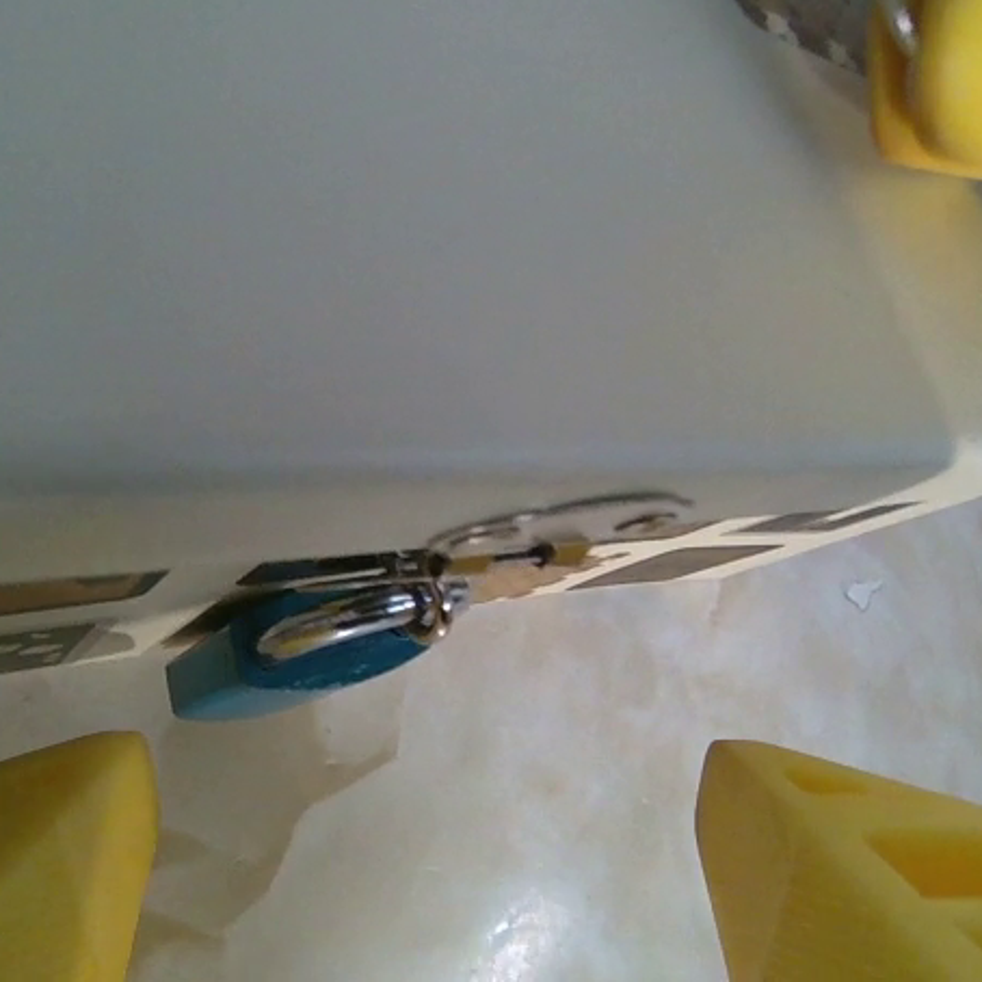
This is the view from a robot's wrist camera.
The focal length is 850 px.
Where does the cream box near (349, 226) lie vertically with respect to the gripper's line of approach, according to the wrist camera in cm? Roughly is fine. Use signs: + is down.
-6
